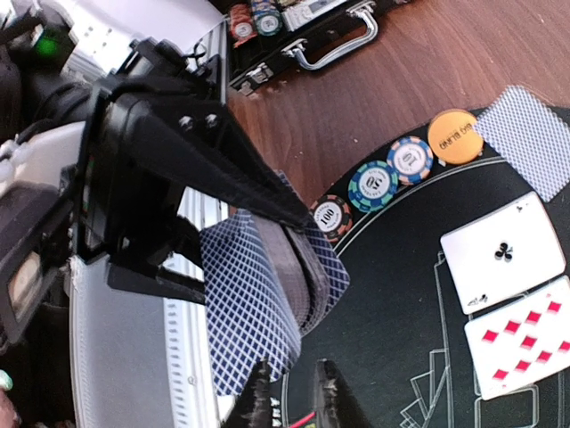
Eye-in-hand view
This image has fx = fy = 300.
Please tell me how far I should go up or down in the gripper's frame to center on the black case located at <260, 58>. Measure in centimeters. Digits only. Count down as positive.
-12.4
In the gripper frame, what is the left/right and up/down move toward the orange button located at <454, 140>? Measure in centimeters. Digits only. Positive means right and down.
13.4, -5.3
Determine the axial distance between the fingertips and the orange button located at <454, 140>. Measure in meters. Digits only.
0.162
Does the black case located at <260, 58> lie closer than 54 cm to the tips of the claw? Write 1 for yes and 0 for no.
1
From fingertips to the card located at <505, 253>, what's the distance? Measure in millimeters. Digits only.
178
